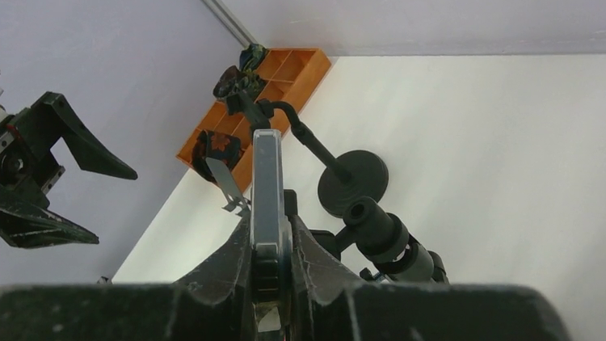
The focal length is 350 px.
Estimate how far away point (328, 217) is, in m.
0.529
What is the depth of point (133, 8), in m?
0.771
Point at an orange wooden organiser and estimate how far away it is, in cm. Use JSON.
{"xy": [289, 65], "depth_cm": 77.4}
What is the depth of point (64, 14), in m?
0.704
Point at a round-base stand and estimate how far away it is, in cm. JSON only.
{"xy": [368, 168], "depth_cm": 51.3}
